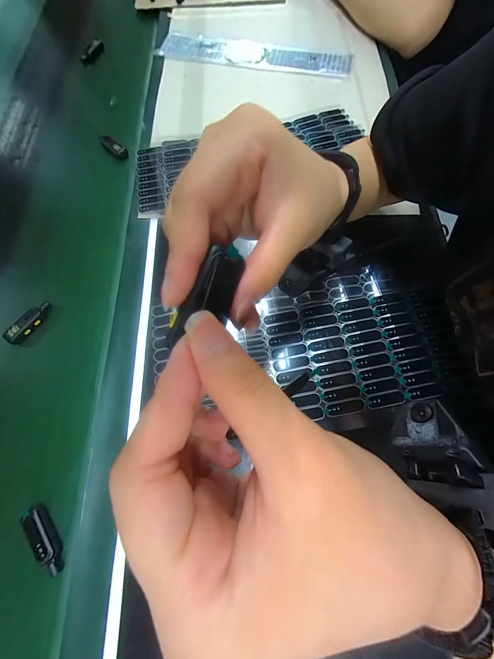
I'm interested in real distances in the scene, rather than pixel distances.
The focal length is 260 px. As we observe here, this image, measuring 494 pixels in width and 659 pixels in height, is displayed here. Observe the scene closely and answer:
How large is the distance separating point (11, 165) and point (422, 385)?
1.302 meters

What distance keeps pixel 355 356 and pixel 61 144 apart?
45.35 inches

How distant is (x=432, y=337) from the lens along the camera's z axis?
0.278m

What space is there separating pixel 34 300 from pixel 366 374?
140.9 cm

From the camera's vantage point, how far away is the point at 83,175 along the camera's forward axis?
889 mm

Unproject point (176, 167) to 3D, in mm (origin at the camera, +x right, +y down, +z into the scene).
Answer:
(-96, -224, 352)

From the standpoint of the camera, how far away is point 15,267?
1.090 metres

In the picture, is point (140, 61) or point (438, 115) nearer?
point (438, 115)

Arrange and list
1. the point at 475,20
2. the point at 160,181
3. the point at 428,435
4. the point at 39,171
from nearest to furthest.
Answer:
the point at 428,435 < the point at 160,181 < the point at 475,20 < the point at 39,171

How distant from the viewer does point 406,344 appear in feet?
0.899

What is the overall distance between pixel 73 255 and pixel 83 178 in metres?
0.351

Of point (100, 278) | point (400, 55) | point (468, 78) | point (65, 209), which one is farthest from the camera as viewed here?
point (100, 278)

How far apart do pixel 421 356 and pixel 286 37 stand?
636 millimetres

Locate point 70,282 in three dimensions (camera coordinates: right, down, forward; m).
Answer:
(-0.796, -0.211, 1.152)

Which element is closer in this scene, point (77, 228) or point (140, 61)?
point (140, 61)

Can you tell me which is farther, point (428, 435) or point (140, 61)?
point (140, 61)

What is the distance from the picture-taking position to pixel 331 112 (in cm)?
39.1

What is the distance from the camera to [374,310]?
0.287 metres

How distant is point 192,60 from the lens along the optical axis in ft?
1.471

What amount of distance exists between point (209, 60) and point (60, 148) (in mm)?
693

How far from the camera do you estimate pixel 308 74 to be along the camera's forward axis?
0.423m

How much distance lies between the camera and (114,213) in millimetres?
1005

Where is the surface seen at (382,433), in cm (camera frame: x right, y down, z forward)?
(13.0, 10.0, 24.5)
